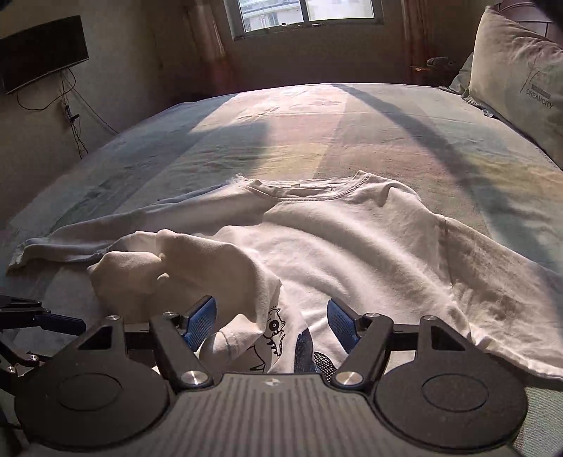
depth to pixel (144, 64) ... 1827mm
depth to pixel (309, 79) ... 2017mm
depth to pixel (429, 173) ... 340mm
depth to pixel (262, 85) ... 2183mm
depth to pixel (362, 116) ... 588mm
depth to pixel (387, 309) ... 193mm
